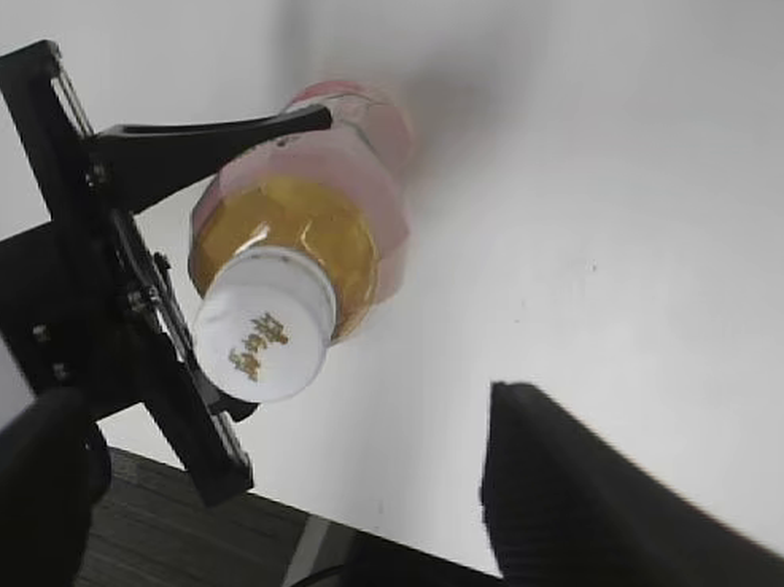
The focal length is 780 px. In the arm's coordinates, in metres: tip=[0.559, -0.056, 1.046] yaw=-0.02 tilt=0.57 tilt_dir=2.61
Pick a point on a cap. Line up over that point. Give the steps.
Cap: at (266, 336)
Spot straight below the gripper: (567, 251)
Gap right in the image ≈ -0.026 m
Gap up in the image ≈ 0.005 m, ignoring height (the point only appears below the landing spot because of the viewpoint)
Image right, in the arm's axes = (cos(yaw), sin(yaw)) = (cos(-0.02), sin(-0.02)) = (1.000, -0.020)
Image up, in the arm's axes = (-sin(yaw), cos(yaw)) = (0.020, 1.000)
Move = gap right × image right + gap up × image up = -0.026 × (1.000, -0.020) + 0.005 × (0.020, 1.000) = (-0.026, 0.006) m
New position = tip + move = (0.559, -0.056) + (-0.026, 0.006) = (0.533, -0.050) m
Distance to move = √((-0.026)² + 0.006²) = 0.027 m
Already lined up (within 0.02 m)? 0.027 ≥ 0.02, so no
